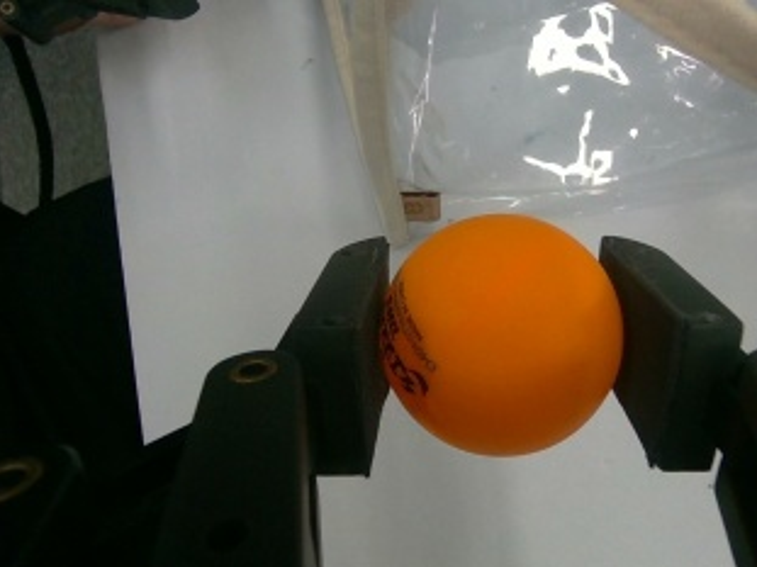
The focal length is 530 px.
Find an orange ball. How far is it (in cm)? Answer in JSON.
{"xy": [502, 320], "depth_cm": 8.4}
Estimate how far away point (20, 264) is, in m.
0.438
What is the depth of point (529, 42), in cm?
29.4
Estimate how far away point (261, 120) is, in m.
0.309
